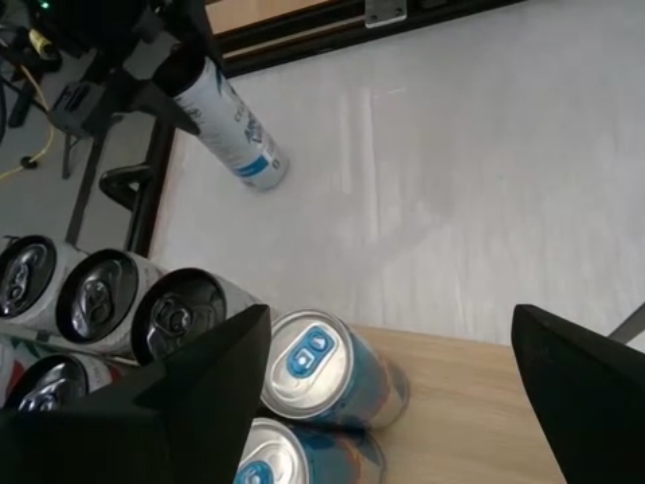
Let me know the depth of the spot at pixel (82, 164). (Unit: inches) Reply in plain English. The spot at pixel (82, 164) has a depth from the camera of 80.6 inches.
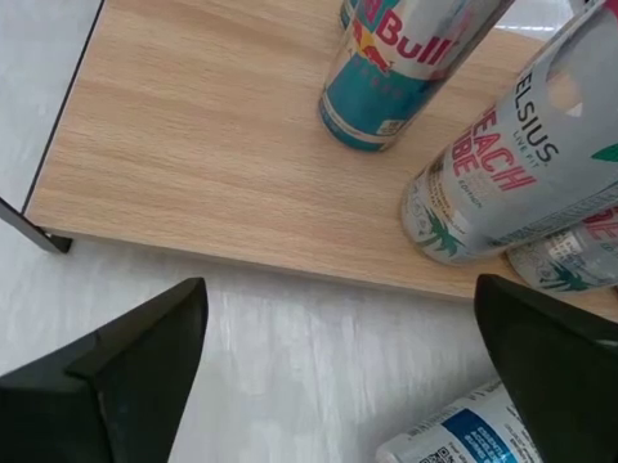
Let me know the depth of the spot at pixel (189, 157). (Unit: inches) Reply in plain English. The spot at pixel (189, 157) has a depth from the camera of 8.3 inches.
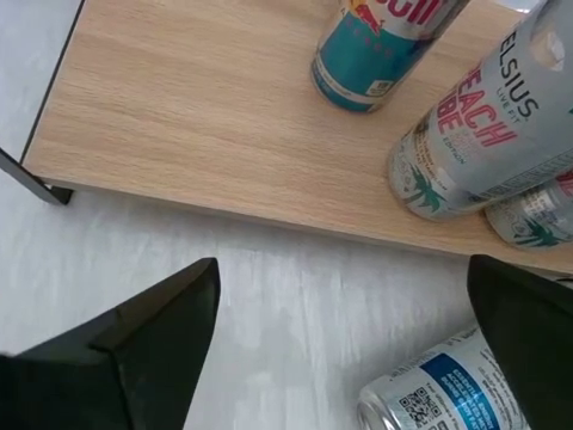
Let me know the depth of the spot at pixel (507, 325). (Unit: inches) Reply in plain English. The spot at pixel (507, 325) has a depth from the camera of 3.4 inches.
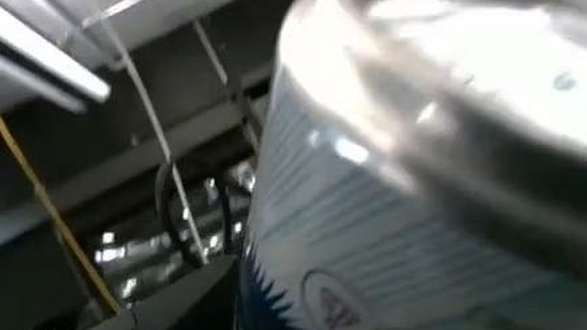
Let me know the depth of the spot at pixel (50, 305). (Unit: inches) Reply in plain English. The spot at pixel (50, 305) has a depth from the camera of 117.8 inches.
